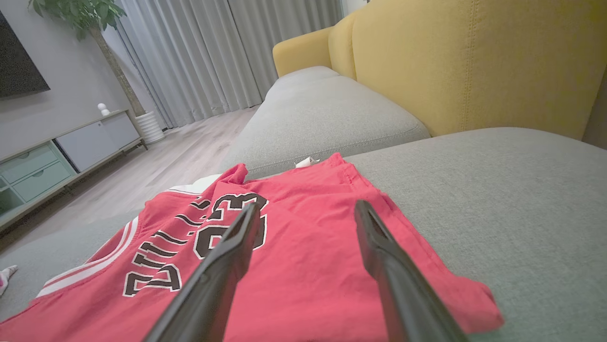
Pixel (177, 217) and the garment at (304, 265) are 19.0 cm apart.
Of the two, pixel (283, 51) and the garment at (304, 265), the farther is pixel (283, 51).
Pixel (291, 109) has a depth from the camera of 82.0 cm.
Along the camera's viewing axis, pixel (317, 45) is 234.7 cm out.
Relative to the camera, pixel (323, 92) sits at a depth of 96.3 cm.
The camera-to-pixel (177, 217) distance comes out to 29.4 cm.
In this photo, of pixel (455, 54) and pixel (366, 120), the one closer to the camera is pixel (455, 54).
